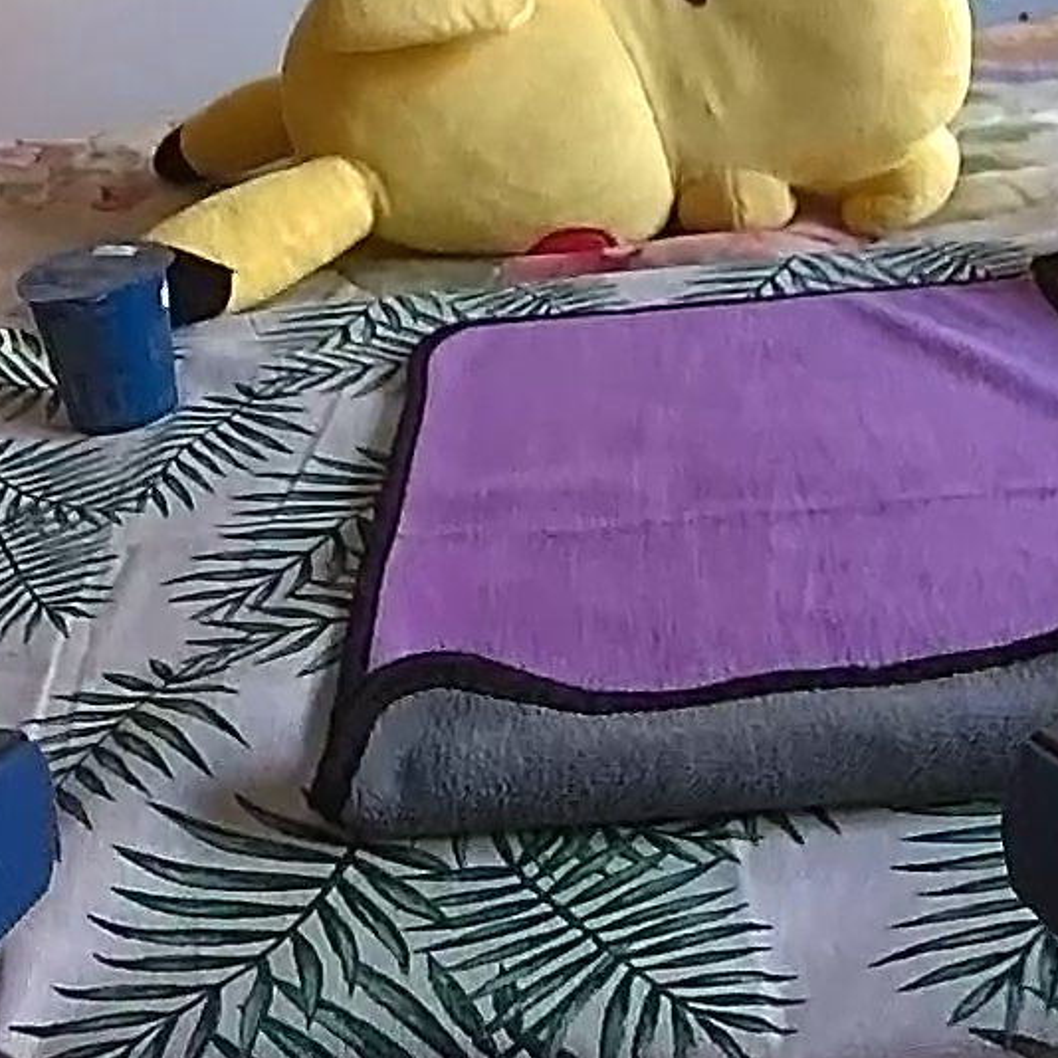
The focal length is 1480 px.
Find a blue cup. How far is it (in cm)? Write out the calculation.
Pixel: (102, 304)
Edges: (95, 247), (101, 433)
Span in the image = √((101 - 95)² + (433 - 247)²) = 186 px
Real span ≈ 7.9 cm
Distance = focal length · real span / span in the image = 1480 · 7.9 / 186 = 62.9 cm
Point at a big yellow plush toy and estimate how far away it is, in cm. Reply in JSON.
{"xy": [529, 44], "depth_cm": 76.0}
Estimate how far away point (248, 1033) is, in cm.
30.6
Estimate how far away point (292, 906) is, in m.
0.349
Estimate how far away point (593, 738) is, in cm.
37.6
